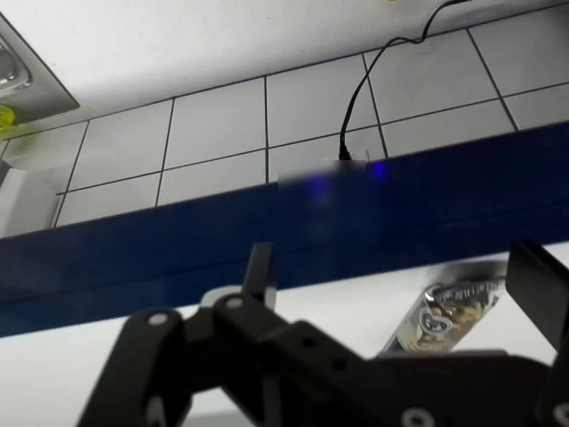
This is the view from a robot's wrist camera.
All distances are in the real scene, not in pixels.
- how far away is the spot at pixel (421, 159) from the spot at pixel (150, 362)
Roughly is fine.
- Roughly 20 cm
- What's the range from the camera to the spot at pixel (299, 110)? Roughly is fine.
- Roughly 81 cm
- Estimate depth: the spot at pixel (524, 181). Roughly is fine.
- Roughly 22 cm
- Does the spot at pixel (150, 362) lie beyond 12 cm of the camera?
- No
